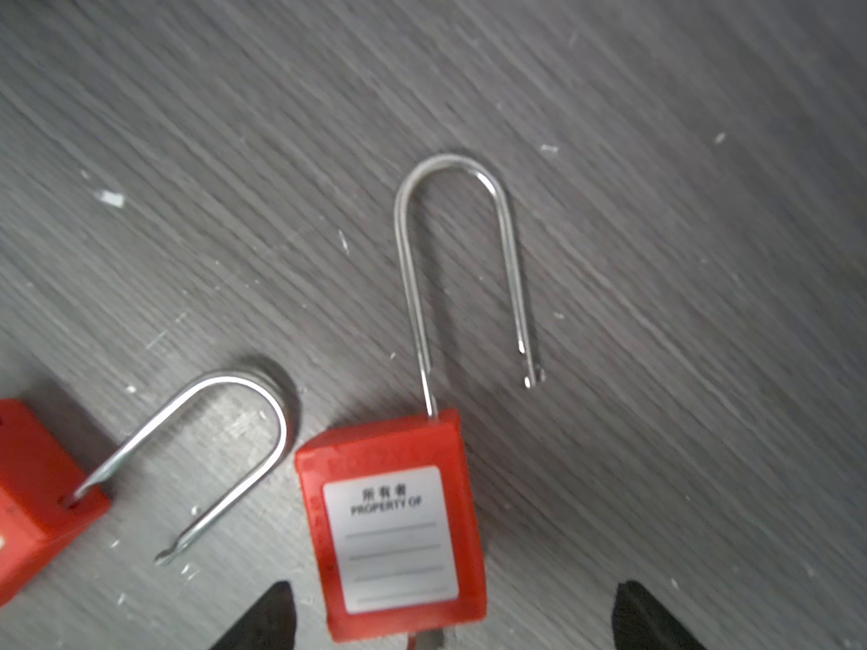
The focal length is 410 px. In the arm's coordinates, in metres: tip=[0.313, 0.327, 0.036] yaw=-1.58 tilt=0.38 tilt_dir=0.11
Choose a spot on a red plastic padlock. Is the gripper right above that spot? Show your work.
Red plastic padlock: pixel (400, 530)
Going straight down, the gripper lands at: (456, 594)
Error right in the picture ≈ -0.013 m
Error up in the picture ≈ 0.014 m
Picture right, in the arm's axes = (cos(yaw), sin(yaw)) = (cos(-1.58), sin(-1.58)) = (-0.009, -1.000)
Picture up, in the arm's axes = (-sin(yaw), cos(yaw)) = (1.000, -0.009)
Move = error right × picture right + error up × picture up = -0.013 × (-0.009, -1.000) + 0.014 × (1.000, -0.009) = (0.014, 0.013) m
Target = tip + move = (0.313, 0.327) + (0.014, 0.013) = (0.327, 0.340) m
Length of the move = √(0.014² + 0.013²) = 0.019 m
Lined up (within 0.02 m)? 0.019 < 0.02, so yes
